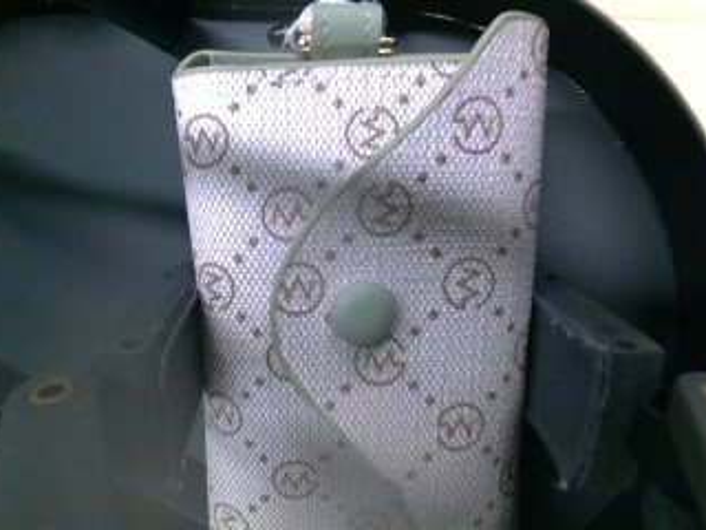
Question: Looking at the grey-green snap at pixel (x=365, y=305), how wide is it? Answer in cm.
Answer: 1.1cm.

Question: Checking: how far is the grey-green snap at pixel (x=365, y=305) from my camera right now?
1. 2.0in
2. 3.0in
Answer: 2

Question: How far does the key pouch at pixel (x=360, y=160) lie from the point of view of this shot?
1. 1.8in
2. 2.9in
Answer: 2

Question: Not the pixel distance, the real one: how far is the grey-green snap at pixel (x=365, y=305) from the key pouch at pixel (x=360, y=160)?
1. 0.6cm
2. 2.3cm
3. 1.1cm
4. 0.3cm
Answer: 2

